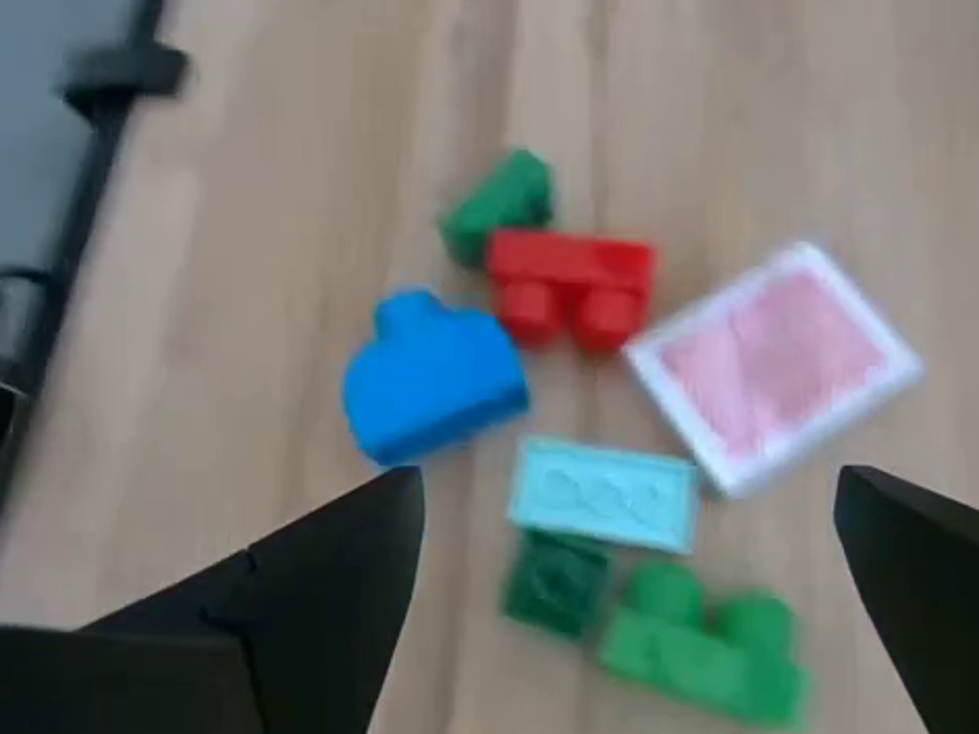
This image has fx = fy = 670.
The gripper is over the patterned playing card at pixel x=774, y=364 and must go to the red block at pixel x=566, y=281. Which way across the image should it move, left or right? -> left
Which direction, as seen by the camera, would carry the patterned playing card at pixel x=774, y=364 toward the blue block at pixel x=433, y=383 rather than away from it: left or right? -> left
